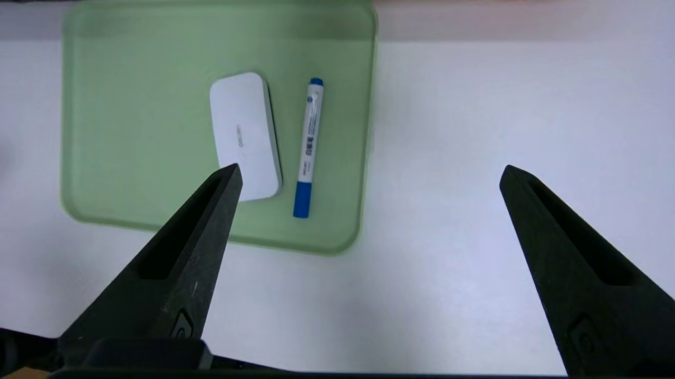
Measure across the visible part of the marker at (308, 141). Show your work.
Real size ≈ 14.4 cm
Edges: (300, 217), (316, 77)
Apparent size = √((316 - 300)² + (217 - 77)²) = 141 px
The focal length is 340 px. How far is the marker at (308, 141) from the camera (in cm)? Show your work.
Depth = focal length · real size / apparent size = 340 · 14.4 / 141 = 34.7 cm
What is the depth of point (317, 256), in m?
0.372
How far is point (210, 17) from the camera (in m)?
0.383
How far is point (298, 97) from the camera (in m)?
0.366
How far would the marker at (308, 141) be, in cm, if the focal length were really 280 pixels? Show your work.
Depth = focal length · real size / apparent size = 280 · 14.4 / 141 = 28.6 cm
